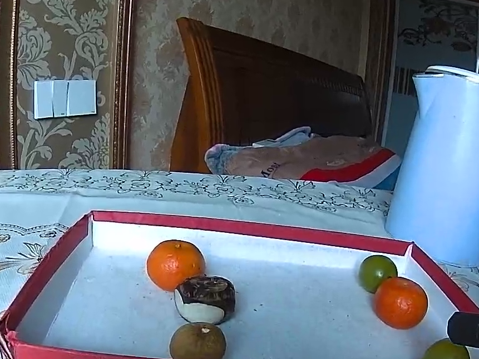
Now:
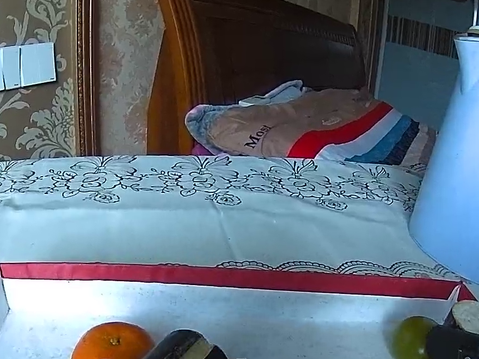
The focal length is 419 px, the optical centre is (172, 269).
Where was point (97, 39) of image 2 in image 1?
[131, 81]
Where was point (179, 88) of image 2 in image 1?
[200, 128]
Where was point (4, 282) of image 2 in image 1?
[93, 223]
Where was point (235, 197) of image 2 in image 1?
[249, 199]
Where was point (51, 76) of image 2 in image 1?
[92, 110]
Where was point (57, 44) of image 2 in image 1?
[98, 82]
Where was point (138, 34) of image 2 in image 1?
[166, 79]
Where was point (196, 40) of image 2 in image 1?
[216, 86]
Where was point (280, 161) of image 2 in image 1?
[285, 181]
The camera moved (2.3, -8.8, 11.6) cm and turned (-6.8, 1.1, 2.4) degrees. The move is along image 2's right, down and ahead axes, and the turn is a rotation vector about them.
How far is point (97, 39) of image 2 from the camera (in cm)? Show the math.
In image 1: (131, 81)
Lens distortion: too large to triangulate
Estimated depth: about 90.3 cm
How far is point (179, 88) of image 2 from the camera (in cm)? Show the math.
In image 1: (200, 128)
Lens distortion: too large to triangulate
Estimated depth: about 103.8 cm
